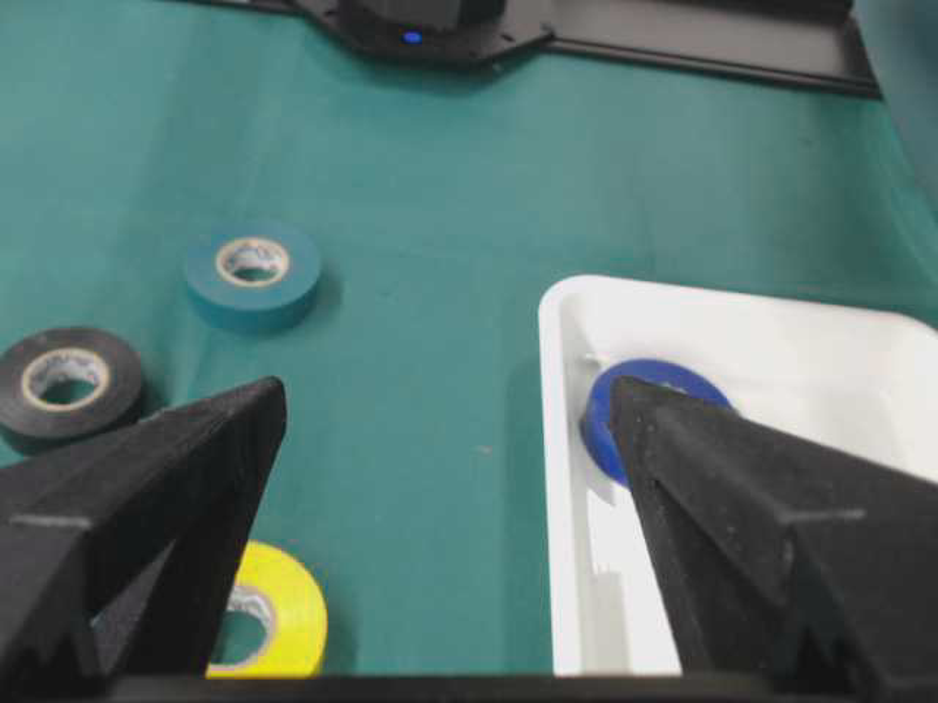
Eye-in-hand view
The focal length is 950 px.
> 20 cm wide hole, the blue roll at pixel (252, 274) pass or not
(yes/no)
yes
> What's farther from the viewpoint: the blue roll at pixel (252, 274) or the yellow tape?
blue roll
